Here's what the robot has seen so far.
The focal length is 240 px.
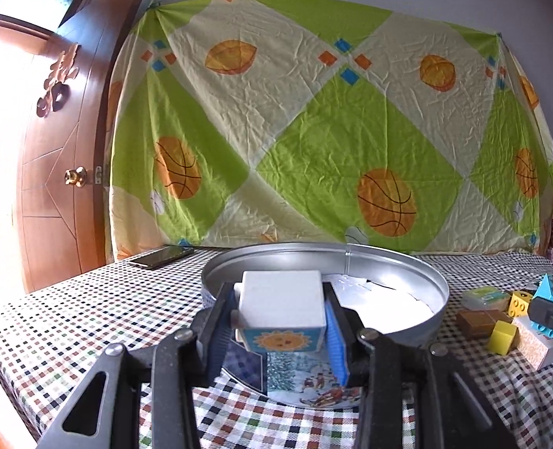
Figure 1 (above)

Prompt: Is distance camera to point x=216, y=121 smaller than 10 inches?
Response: No.

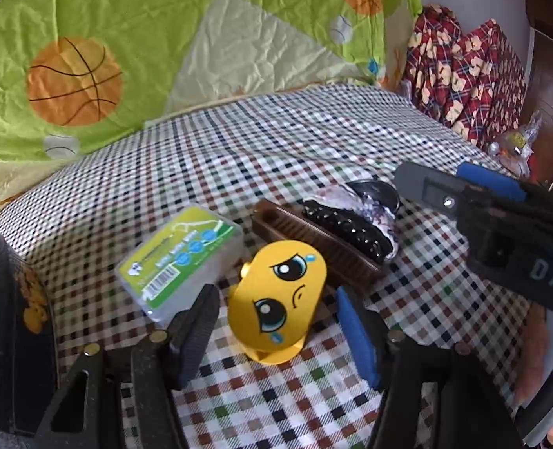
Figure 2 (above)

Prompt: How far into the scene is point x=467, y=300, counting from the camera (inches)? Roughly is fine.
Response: 5 inches.

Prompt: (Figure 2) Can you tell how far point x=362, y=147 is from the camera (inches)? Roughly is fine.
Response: 10 inches.

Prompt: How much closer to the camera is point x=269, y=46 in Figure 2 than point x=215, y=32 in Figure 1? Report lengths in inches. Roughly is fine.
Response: 7 inches.

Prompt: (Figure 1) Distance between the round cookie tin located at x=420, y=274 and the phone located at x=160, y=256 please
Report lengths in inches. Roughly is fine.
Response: 19 inches.

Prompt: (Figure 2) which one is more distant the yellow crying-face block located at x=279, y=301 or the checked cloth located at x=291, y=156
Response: The checked cloth.

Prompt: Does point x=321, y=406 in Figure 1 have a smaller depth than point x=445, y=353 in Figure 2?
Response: No.

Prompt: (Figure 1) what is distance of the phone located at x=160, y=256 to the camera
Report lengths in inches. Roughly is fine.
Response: 19 inches.

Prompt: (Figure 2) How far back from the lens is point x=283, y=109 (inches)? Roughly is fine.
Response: 13 inches.

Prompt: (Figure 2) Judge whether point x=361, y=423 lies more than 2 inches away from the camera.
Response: Yes.

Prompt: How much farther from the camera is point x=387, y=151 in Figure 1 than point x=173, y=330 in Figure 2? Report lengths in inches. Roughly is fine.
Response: 16 inches.

